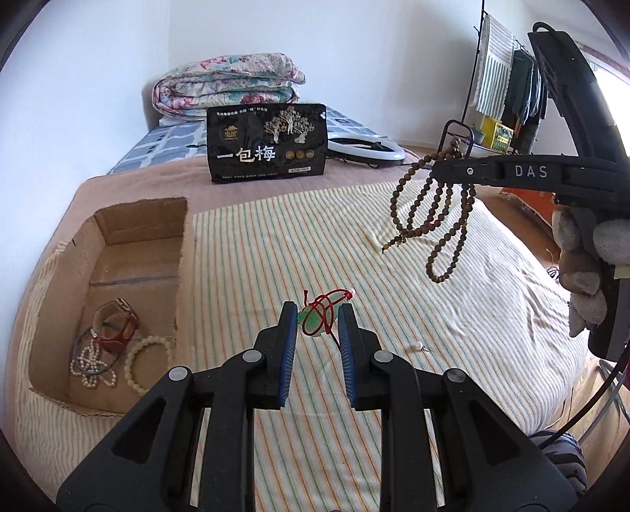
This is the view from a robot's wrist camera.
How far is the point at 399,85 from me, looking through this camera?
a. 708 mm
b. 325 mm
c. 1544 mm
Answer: c.
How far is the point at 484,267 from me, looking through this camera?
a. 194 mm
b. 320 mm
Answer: b.
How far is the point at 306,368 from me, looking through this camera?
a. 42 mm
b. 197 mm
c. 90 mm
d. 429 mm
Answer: b.
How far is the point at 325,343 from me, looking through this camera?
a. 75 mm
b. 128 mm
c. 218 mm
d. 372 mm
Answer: c.
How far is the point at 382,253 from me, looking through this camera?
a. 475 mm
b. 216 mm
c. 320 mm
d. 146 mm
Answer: c.
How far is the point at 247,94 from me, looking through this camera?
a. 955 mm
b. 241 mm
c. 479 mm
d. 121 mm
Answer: a.
